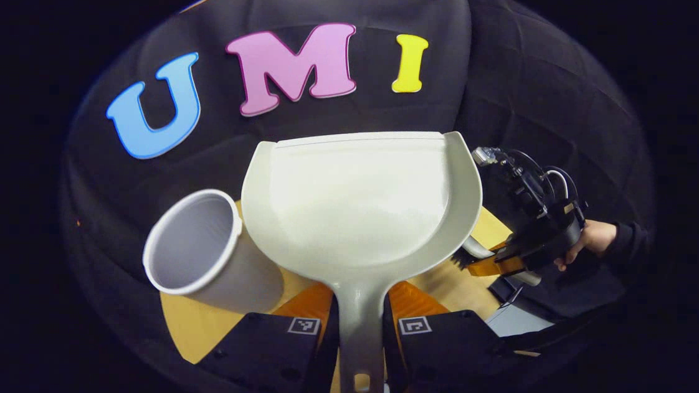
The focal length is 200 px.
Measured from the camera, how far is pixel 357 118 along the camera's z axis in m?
0.525

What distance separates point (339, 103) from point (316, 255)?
17.82 inches

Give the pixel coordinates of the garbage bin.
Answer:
(202, 255)

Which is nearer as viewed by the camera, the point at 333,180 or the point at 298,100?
the point at 333,180

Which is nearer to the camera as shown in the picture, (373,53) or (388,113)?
(373,53)

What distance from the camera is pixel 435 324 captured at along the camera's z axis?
0.202 ft

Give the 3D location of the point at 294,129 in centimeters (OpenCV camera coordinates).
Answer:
(-13.4, -18.3, 44.5)

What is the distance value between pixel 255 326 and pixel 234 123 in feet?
1.409

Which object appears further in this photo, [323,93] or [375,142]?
[323,93]

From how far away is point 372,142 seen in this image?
156mm

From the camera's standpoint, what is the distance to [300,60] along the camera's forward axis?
12.67 inches

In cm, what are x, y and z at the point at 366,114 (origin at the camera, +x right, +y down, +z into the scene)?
(4.7, -26.7, 52.8)

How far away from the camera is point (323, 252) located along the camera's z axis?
14.0 centimetres

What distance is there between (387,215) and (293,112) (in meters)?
0.392

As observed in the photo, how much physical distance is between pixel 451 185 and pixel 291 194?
131mm

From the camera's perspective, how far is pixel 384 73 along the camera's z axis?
0.442 meters

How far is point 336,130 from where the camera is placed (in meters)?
0.517

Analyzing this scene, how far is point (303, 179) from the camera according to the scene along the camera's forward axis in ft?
0.518
